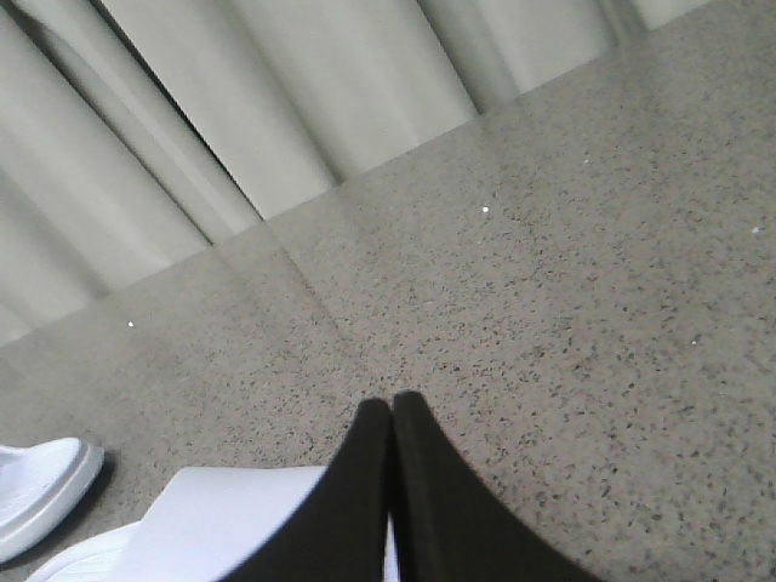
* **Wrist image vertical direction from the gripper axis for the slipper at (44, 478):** down
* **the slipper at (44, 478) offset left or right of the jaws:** left: 21 centimeters
